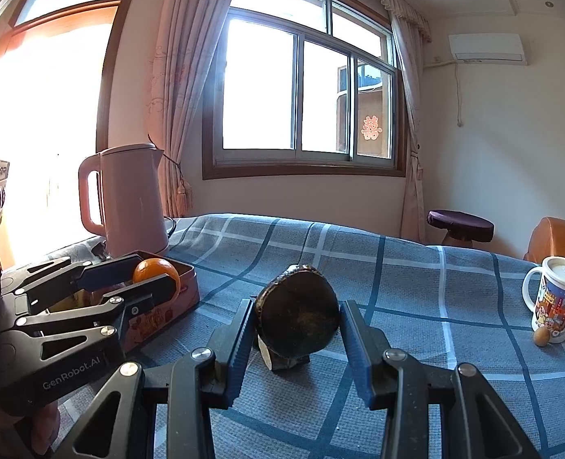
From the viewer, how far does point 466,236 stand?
1.53 m

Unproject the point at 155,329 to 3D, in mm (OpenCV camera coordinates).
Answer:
(-149, 114, 246)

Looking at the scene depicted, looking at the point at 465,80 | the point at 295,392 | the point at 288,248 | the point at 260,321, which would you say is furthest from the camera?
the point at 465,80

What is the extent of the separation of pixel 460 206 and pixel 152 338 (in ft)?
8.45

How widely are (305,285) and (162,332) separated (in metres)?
0.22

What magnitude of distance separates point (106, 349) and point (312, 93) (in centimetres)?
180.3

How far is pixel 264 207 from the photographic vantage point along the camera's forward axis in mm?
1444

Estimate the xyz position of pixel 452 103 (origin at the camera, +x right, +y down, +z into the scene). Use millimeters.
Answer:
(1640, -1275, 1803)

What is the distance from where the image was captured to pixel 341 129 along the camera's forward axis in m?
1.78

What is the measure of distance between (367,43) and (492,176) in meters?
1.69

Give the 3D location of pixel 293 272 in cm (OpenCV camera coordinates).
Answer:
(0.5, 2.0, 11.5)

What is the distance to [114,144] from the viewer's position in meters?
0.93

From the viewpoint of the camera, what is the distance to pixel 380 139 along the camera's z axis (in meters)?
2.06

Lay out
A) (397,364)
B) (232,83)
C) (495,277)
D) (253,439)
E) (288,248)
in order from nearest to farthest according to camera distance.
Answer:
(397,364)
(253,439)
(495,277)
(288,248)
(232,83)

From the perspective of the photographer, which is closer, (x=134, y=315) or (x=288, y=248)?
(x=134, y=315)

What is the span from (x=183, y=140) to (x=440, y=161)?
7.505 feet

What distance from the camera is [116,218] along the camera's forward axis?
1.318 ft

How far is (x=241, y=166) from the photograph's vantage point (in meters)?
1.31

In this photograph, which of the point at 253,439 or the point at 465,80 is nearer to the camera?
the point at 253,439

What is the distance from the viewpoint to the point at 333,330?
4.31 inches

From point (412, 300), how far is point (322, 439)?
9.71 inches

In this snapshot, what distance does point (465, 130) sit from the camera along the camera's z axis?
1.77m

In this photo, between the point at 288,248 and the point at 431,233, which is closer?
the point at 288,248
